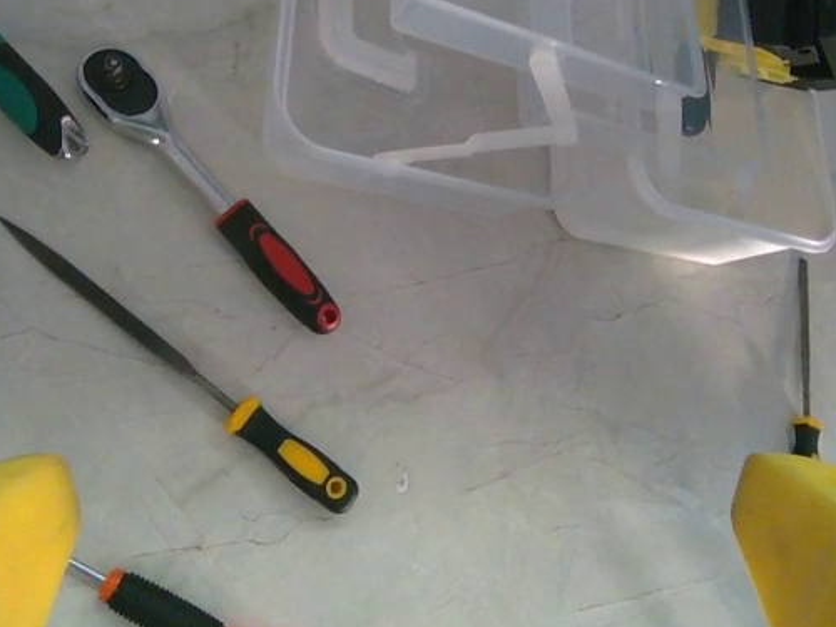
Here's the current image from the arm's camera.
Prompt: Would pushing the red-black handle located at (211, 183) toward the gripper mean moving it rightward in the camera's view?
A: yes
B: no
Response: A: yes

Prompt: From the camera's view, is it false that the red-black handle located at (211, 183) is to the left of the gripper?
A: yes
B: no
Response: B: no

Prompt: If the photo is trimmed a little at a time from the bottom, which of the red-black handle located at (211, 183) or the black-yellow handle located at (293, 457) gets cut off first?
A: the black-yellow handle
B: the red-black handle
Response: A: the black-yellow handle

